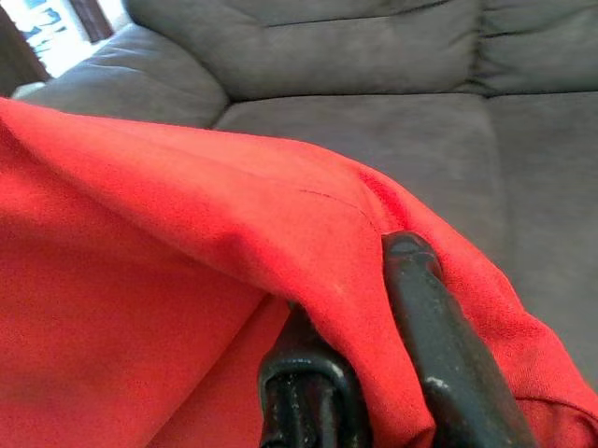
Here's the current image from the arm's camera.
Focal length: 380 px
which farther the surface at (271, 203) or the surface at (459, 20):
The surface at (459, 20)
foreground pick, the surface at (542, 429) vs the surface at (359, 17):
The surface at (542, 429)
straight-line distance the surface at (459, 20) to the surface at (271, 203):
26 in
